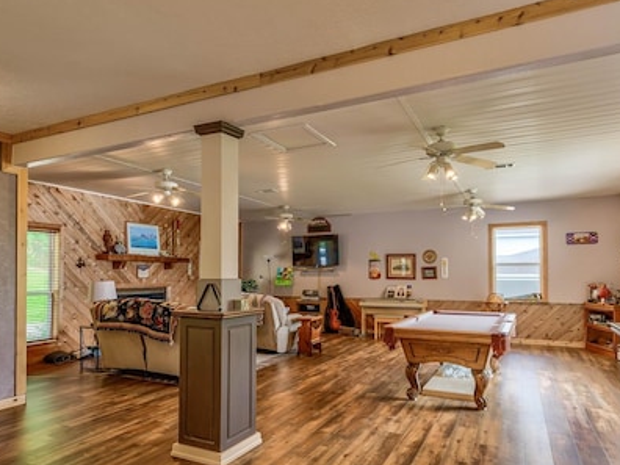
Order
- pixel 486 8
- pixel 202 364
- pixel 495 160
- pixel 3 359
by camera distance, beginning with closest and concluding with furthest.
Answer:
pixel 486 8 → pixel 202 364 → pixel 3 359 → pixel 495 160

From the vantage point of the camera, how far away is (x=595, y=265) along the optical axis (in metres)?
7.05

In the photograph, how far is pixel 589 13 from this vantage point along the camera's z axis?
2.04 m

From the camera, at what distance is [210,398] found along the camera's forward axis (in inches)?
113

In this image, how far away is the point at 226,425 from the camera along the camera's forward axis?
282 cm

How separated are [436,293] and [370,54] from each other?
665cm

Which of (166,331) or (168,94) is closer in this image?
(168,94)

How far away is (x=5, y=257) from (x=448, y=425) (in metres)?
4.69

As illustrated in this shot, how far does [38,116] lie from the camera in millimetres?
3810

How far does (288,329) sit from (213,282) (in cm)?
384

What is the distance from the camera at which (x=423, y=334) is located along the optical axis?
3.92m

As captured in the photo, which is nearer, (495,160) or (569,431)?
(569,431)

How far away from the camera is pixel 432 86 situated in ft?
8.11

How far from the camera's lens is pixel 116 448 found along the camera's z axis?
3053 millimetres

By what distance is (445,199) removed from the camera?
7.55 metres

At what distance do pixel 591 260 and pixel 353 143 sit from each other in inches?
219

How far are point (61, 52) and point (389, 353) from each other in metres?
5.74

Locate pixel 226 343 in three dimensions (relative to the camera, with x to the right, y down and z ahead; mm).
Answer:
(-601, 813, 2906)

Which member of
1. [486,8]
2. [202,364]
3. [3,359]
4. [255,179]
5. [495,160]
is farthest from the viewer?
[255,179]

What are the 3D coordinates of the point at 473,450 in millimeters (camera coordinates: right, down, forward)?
(1253, 1668, 2921)

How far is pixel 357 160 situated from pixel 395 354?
329 centimetres

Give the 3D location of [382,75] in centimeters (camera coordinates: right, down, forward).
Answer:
(45, -94, 255)

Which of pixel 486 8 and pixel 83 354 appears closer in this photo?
pixel 486 8
